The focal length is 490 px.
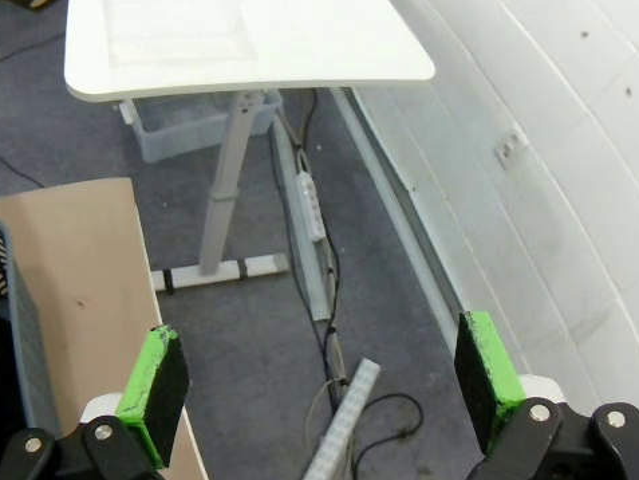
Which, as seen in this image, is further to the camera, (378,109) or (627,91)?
(378,109)

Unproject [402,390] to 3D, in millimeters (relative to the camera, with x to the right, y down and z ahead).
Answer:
(256, 469, 1458)

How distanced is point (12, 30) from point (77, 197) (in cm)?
187.5

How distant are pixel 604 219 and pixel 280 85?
2.743 feet

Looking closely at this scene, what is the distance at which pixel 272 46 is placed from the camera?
715mm

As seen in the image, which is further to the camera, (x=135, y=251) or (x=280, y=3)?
(x=280, y=3)

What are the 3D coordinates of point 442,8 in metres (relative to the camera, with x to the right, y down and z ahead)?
(0.392, -0.739, 1.411)

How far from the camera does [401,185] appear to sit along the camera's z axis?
1.822 m

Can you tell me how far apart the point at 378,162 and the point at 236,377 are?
992 mm

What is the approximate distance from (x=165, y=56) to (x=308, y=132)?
126.6 cm

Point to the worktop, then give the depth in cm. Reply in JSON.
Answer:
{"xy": [40, 246], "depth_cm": 45.1}

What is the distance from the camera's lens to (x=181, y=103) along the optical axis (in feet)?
5.469

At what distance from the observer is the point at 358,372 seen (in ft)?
4.654

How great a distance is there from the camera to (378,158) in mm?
1890

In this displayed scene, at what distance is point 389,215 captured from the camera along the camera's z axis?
1789mm

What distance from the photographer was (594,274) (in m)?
1.092

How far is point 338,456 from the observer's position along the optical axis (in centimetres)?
127.4

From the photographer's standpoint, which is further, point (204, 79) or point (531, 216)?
point (531, 216)
